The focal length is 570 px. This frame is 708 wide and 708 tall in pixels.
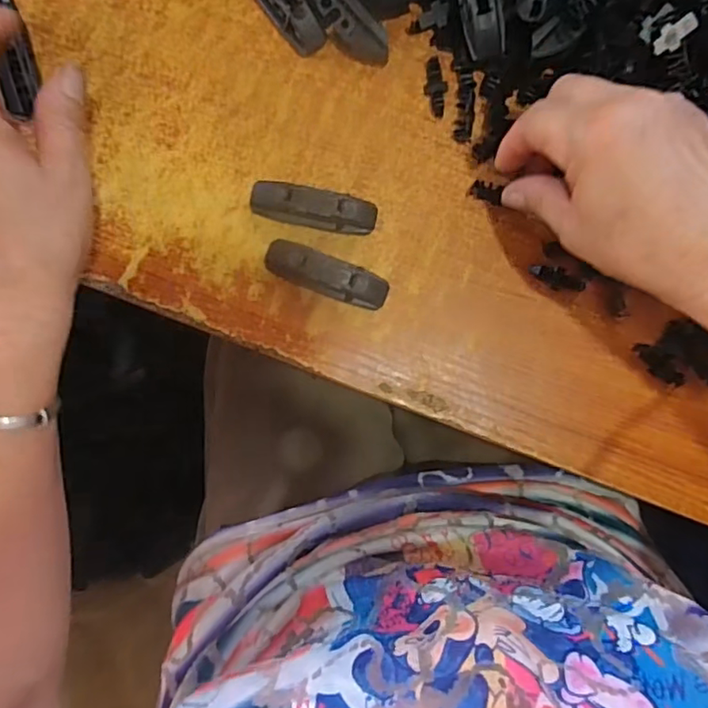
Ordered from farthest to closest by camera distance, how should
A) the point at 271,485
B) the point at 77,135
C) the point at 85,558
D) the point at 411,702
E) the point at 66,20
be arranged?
the point at 85,558 > the point at 271,485 > the point at 66,20 > the point at 77,135 > the point at 411,702

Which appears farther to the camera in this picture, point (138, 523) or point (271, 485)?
point (138, 523)

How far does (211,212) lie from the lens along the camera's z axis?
0.339m

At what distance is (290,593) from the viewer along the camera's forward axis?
35.6 centimetres

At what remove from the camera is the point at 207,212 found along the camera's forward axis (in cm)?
33.9

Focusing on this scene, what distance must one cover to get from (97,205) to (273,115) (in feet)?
0.385

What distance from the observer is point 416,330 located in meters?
0.345

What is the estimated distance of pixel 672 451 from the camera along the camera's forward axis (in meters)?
0.354

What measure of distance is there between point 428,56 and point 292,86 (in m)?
0.086

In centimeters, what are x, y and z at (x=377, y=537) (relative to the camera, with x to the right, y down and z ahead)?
(1.5, 11.9, 37.1)

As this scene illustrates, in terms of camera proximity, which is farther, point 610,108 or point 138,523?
point 138,523

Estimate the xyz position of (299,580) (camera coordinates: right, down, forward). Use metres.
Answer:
(-0.034, 0.143, 0.360)

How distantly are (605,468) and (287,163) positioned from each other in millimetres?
269

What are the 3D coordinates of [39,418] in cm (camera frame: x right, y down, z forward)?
(-15.2, 3.1, 27.5)

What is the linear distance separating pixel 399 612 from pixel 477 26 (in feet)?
1.066

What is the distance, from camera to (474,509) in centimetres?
38.6

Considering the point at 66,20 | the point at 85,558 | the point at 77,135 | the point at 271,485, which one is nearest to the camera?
the point at 77,135

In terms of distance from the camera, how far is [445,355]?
345 millimetres

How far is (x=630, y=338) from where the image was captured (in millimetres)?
354

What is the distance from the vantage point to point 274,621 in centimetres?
35.2

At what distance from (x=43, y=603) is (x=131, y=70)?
11.82 inches

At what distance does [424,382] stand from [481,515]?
10.4 centimetres

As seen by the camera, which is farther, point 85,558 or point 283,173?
point 85,558
